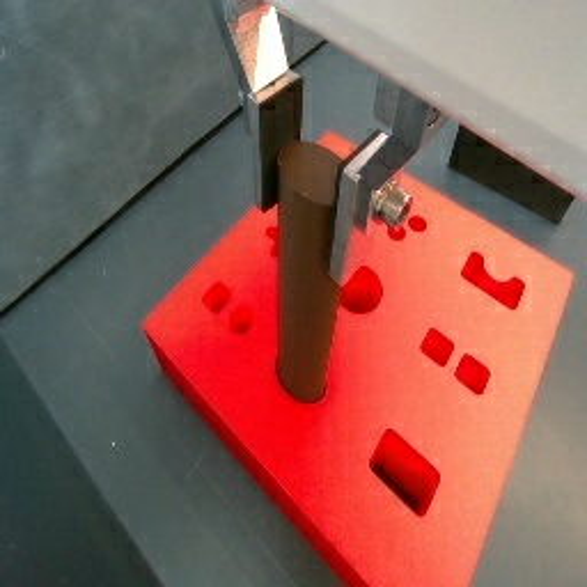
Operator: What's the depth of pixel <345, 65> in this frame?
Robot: The camera is 20.5 in from pixel <345, 65>.
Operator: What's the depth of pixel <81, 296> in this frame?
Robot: The camera is 13.2 in from pixel <81, 296>.
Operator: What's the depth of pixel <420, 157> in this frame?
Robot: The camera is 16.4 in from pixel <420, 157>.
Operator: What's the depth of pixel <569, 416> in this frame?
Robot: The camera is 10.4 in from pixel <569, 416>.
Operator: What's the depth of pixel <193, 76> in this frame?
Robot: The camera is 16.9 in from pixel <193, 76>.
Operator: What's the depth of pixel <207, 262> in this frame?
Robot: The camera is 11.1 in from pixel <207, 262>.
